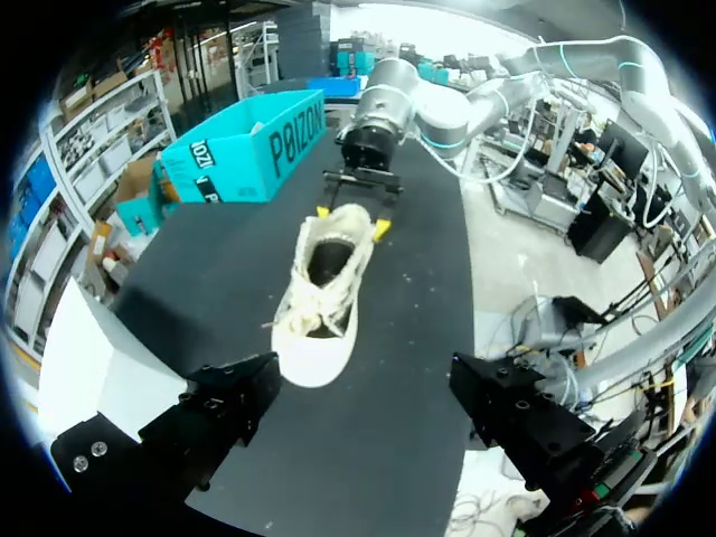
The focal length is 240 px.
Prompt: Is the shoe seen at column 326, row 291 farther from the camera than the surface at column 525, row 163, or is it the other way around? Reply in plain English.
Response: The surface at column 525, row 163 is further away.

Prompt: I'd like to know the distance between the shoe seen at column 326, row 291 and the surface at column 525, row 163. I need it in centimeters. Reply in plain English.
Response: Best guess: 233.0 cm.

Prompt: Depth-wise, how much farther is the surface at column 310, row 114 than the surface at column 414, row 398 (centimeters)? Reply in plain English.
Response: My estimate is 25.9 cm.

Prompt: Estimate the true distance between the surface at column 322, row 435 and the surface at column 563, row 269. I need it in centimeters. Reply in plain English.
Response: Approximately 195.4 cm.

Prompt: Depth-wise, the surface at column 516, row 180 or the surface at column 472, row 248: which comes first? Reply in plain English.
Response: Should be the surface at column 472, row 248.

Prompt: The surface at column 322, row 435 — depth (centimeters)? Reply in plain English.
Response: Somewhere near 21.8 cm.

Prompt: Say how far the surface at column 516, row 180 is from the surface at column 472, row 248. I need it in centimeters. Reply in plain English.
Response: Somewhere around 112.1 cm.

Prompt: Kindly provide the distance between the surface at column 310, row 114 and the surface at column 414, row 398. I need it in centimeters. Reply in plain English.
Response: Around 65.6 cm.

